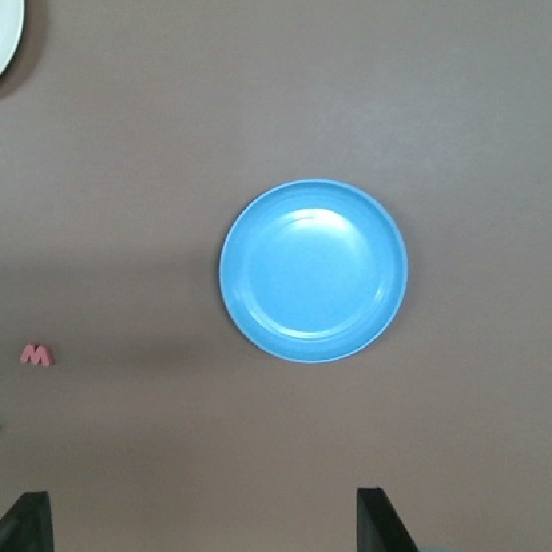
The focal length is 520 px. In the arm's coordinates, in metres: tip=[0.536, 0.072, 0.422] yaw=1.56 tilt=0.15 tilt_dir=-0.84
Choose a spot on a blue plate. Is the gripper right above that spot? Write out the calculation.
Blue plate: at (313, 271)
Going straight down, the gripper lands at: (266, 281)
Error right in the image ~ 0.051 m
Error up in the image ~ 0.010 m
Image right, in the arm's axes = (cos(yaw), sin(yaw)) = (cos(1.56), sin(1.56)) = (0.011, 1.000)
Image up, in the arm's axes = (-sin(yaw), cos(yaw)) = (-1.000, 0.011)
Move = error right * image right + error up * image up = 0.051 * (0.011, 1.000) + 0.010 * (-1.000, 0.011) = (-0.009, 0.051) m
Target = tip + move = (0.536, 0.072) + (-0.009, 0.051) = (0.527, 0.123) m
Length of the move = sqrt((-0.009)**2 + 0.051**2) = 0.052 m
Lined up (within 0.02 m)? 0.052 >= 0.02, so no
